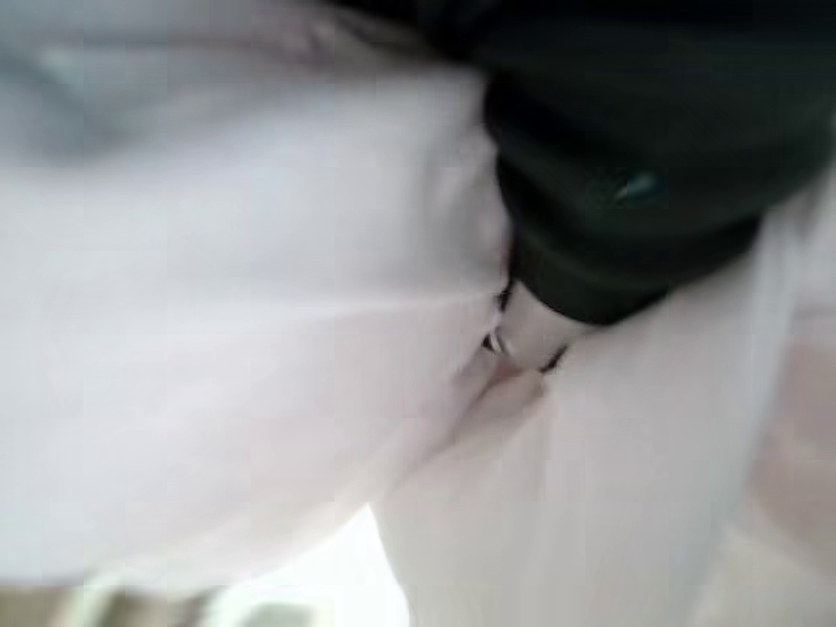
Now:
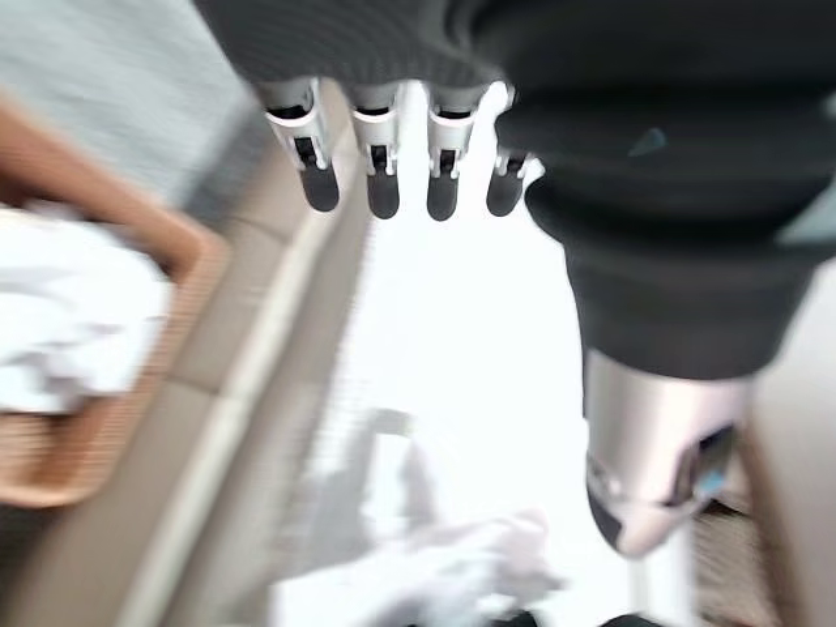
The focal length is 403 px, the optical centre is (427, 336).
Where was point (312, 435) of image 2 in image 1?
[206, 600]
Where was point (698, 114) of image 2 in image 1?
on the gripper
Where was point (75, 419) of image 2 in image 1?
out of view
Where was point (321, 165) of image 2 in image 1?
moved
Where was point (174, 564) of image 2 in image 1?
out of view
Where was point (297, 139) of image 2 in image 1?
moved
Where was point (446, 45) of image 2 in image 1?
moved
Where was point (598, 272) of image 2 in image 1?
on the gripper
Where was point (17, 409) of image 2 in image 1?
out of view
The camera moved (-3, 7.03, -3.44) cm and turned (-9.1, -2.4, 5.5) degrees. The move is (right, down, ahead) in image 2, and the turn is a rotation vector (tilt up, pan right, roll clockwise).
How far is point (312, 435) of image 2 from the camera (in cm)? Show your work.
Same point in image 1: (206, 600)
Lens distortion: small
With the camera's turn undone = (206, 600) rotated by (9.1, 2.4, -5.5) degrees = (266, 529)
Disparity in y = 529 - 435 = 94 px
Pixels from centre = 529 - 336 = 193 px
Depth = (focal length × move down - pixels from centre × move ahead) / disparity = (403 × 7.03 - 193 × (-3.44)) / 94 = (2833.09 - (-663.92)) / 94 = 3497.01 / 94 = 37.2 cm
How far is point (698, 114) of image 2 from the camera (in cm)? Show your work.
Same point in image 1: it moves with the camera, so can't triangulate
Depth ≈ 4.3 cm
